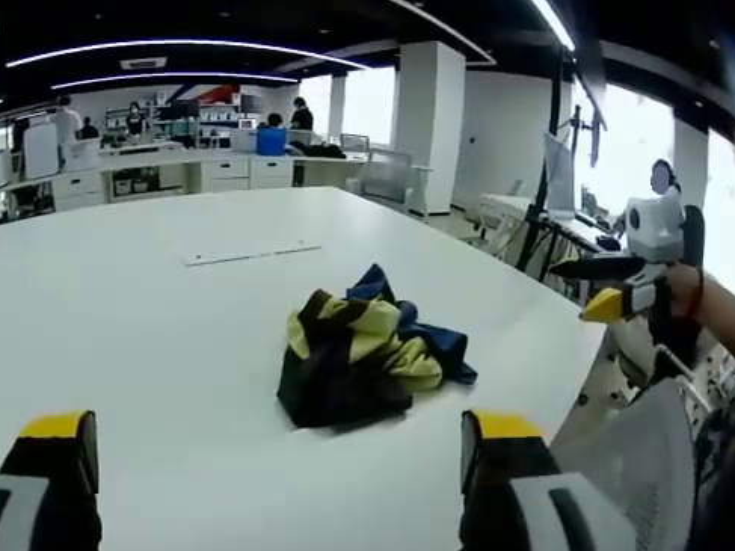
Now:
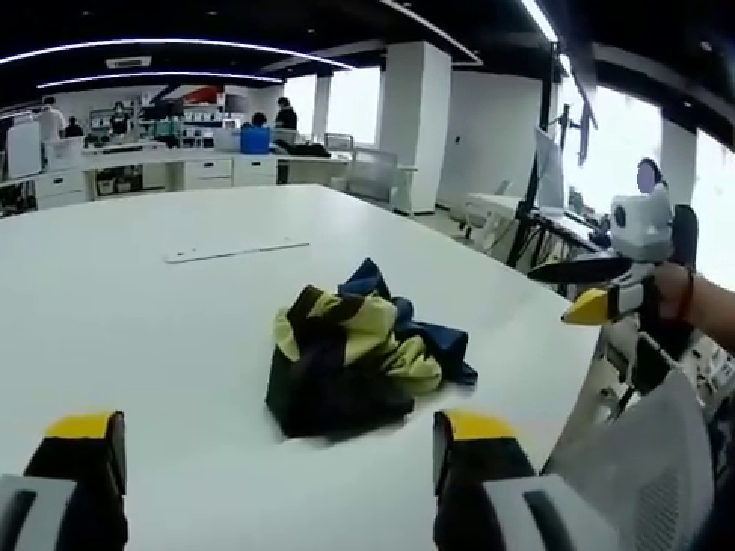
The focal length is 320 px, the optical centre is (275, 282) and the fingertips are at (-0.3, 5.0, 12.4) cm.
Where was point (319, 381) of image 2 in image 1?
[326, 378]
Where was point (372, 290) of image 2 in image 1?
[377, 294]
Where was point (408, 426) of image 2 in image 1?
[408, 421]
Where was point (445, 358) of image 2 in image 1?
[445, 358]
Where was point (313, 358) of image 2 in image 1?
[321, 357]
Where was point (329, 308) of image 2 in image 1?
[337, 311]
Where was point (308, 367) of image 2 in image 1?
[316, 366]
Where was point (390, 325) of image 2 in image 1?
[393, 327]
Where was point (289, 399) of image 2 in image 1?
[298, 395]
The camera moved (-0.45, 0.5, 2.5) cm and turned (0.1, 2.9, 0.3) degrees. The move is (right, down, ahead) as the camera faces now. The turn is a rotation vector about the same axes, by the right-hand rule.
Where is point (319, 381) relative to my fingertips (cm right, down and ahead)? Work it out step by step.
In image 1: (326, 378)
Lens distortion: small
With the camera's turn undone = (326, 378) rotated by (-0.1, -2.9, -0.3) degrees = (310, 378)
Disparity in x = 310 − 319 = -9 px, too small to triangulate
Depth by eye ≈ 27.1 cm
Right of the camera ≈ 3.9 cm
Down from the camera ≈ 8.7 cm
From the fingertips = (right, down, depth) − fingertips = (3.9, 8.7, 27.1) − (-0.3, 5.0, 12.4) = (4.2, 3.7, 14.7) cm
Between the fingers? no
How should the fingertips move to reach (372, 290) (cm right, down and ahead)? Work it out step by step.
In image 1: (377, 294)
Lens distortion: too large to triangulate
Depth by eye ≈ 32.8 cm
Right of the camera ≈ 10.2 cm
Down from the camera ≈ 0.9 cm
From the fingertips = (right, down, depth) − fingertips = (10.2, 0.9, 32.8) − (-0.3, 5.0, 12.4) = (10.5, -4.1, 20.4) cm
Between the fingers? no
